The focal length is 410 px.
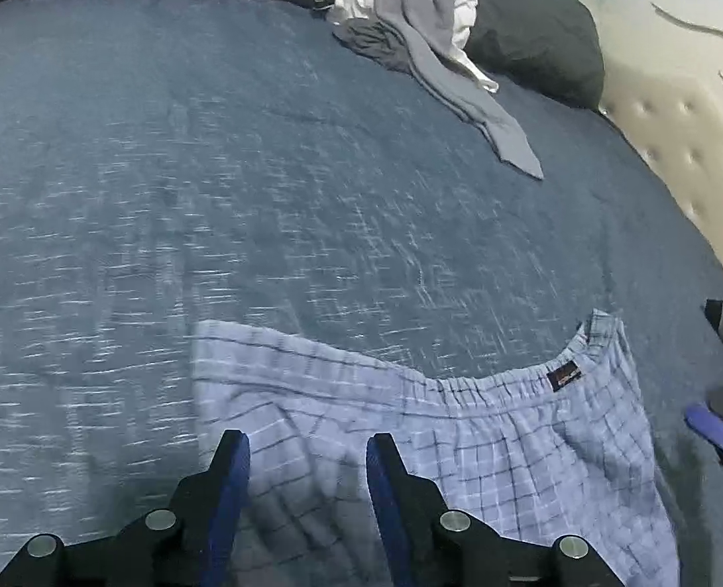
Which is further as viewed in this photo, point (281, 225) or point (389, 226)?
point (389, 226)

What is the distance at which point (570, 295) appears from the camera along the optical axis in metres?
0.331

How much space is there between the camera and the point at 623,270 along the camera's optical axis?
43.3 centimetres

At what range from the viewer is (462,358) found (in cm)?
22.7

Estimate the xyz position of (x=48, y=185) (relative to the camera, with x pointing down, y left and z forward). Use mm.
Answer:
(-69, 177, 179)

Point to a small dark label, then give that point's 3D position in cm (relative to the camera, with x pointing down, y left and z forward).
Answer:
(562, 376), at (5.1, -13.6, 24.5)

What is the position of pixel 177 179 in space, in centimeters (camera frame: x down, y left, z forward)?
(-7.1, 10.7, 22.0)

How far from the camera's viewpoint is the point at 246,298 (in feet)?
0.623

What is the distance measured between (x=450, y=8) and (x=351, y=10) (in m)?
0.206

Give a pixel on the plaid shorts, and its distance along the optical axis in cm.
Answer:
(450, 466), 17.3 cm

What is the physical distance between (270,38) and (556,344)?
0.464 meters

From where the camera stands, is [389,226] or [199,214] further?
[389,226]

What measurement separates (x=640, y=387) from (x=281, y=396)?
334 millimetres

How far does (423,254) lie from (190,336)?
161mm

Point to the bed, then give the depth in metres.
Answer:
[53,227], 0.166 metres

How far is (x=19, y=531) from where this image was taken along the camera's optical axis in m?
0.085

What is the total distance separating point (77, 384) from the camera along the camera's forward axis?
0.424 ft

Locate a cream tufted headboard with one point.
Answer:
(722, 146)

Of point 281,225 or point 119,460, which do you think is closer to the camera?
point 119,460

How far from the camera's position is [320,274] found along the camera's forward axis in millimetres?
219

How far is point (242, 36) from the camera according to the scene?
410 millimetres
